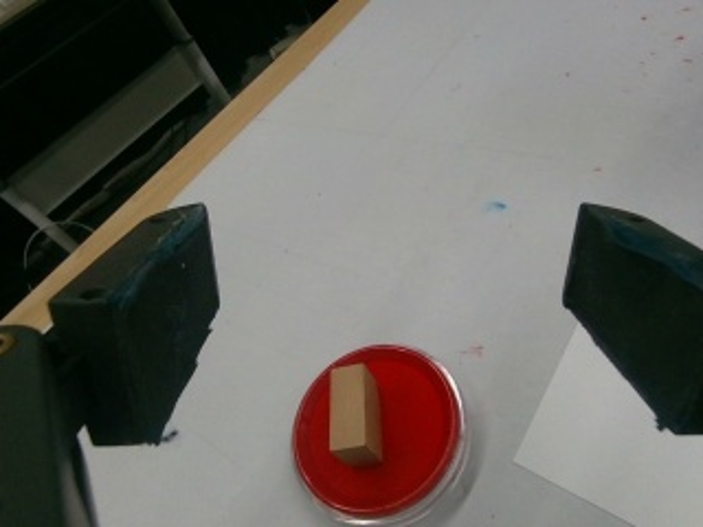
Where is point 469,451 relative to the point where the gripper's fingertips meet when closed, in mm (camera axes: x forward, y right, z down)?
(91, 41, 84)

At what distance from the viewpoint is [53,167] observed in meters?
1.400

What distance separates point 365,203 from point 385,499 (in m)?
0.190

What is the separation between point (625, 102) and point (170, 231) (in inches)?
11.94

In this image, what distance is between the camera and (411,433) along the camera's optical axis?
19.9 cm

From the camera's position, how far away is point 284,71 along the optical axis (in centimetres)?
50.3

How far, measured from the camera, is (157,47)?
1512 mm

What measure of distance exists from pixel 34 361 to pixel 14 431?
0.043ft

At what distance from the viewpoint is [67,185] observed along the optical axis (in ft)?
4.712

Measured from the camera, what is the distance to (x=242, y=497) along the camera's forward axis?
0.729 feet

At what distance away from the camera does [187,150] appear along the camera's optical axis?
1.555ft

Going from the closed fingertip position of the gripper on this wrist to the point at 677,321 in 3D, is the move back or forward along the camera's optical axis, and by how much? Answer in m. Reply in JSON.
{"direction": "back", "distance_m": 0.034}

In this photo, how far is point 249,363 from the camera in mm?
271

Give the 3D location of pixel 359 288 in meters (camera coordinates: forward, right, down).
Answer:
(0.276, 0.005, 0.015)

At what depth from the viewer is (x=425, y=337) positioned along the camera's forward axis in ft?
0.790

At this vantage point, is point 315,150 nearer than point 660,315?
No

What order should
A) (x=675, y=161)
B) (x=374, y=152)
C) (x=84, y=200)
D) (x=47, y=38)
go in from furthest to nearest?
(x=84, y=200)
(x=47, y=38)
(x=374, y=152)
(x=675, y=161)

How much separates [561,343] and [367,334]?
96mm

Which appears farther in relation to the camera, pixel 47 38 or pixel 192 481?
pixel 47 38

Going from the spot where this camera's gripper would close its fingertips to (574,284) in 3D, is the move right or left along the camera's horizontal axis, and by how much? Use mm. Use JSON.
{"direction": "right", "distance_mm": 39}

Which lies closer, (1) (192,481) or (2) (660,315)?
(2) (660,315)

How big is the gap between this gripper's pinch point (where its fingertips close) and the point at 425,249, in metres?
0.173

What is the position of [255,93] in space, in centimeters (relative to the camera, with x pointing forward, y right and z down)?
(49.6, -9.8, -17.6)

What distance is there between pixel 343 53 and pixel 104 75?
4.017ft

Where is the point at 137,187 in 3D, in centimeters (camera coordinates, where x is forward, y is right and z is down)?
(157.7, -69.8, -24.8)

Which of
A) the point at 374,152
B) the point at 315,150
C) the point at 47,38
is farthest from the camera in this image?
the point at 47,38

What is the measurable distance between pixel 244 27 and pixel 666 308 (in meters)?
1.913
